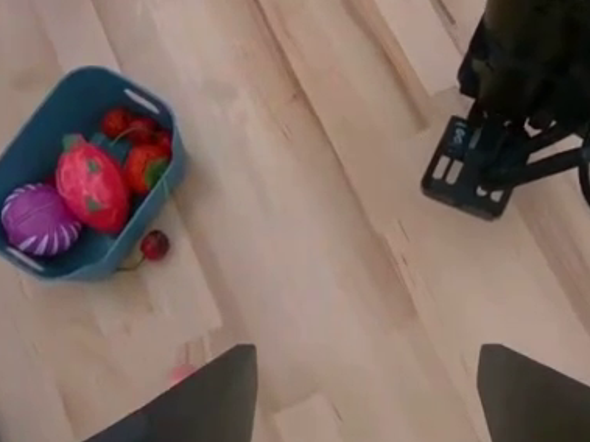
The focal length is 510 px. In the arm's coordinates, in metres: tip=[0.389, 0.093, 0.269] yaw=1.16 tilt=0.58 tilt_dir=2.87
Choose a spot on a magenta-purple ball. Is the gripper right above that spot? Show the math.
Magenta-purple ball: at (42, 226)
Where the gripper would land: (378, 376)
Gap right in the image ≈ -0.243 m
Gap up in the image ≈ 0.108 m
Image right, in the arm's axes = (cos(yaw), sin(yaw)) = (cos(1.16), sin(1.16)) = (0.399, 0.917)
Image up, in the arm's axes = (-sin(yaw), cos(yaw)) = (-0.917, 0.399)
Move = gap right · image right + gap up · image up = -0.243 · (0.399, 0.917) + 0.108 · (-0.917, 0.399) = (-0.196, -0.180) m
New position = tip + move = (0.389, 0.093) + (-0.196, -0.180) = (0.193, -0.087) m
Distance to move = √((-0.196)² + (-0.180)²) = 0.266 m
Lined up (within 0.02 m)? 0.266 ≥ 0.02, so no
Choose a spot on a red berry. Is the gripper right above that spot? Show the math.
Red berry: at (156, 240)
Where the gripper would land: (378, 376)
Gap right in the image ≈ -0.170 m
Gap up in the image ≈ 0.104 m
Image right, in the arm's axes = (cos(yaw), sin(yaw)) = (cos(1.16), sin(1.16)) = (0.399, 0.917)
Image up, in the arm's axes = (-sin(yaw), cos(yaw)) = (-0.917, 0.399)
Move = gap right · image right + gap up · image up = -0.170 · (0.399, 0.917) + 0.104 · (-0.917, 0.399) = (-0.163, -0.114) m
New position = tip + move = (0.389, 0.093) + (-0.163, -0.114) = (0.226, -0.021) m
Distance to move = √((-0.163)² + (-0.114)²) = 0.199 m
Lined up (within 0.02 m)? 0.199 ≥ 0.02, so no
